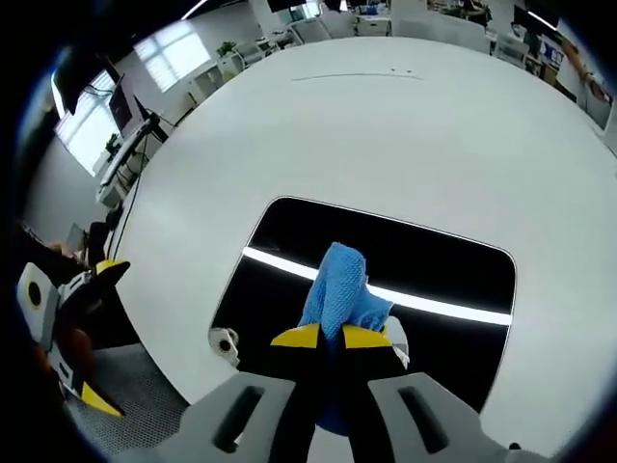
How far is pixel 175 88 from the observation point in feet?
8.187

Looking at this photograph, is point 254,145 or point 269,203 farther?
point 254,145

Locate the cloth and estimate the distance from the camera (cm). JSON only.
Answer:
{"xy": [337, 289], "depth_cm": 11.0}

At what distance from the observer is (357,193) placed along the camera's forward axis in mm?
181

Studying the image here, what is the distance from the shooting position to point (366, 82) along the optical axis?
0.977ft

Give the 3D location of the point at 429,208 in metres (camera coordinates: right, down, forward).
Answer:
(0.094, -0.022, 0.155)

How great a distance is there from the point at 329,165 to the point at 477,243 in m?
0.162

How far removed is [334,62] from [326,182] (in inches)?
18.34

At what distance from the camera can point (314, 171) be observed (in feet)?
0.686

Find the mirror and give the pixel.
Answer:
(424, 270)

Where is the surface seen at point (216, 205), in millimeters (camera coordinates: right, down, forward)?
(-128, -36, 229)

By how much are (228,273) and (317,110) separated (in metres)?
0.265

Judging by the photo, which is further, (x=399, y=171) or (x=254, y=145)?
(x=254, y=145)

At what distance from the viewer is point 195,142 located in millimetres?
368

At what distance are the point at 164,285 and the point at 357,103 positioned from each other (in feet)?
1.224

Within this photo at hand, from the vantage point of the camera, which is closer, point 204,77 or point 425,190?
point 425,190

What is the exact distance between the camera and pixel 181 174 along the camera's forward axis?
310mm

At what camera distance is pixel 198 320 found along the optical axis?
0.163 meters

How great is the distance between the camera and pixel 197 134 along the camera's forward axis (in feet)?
1.288
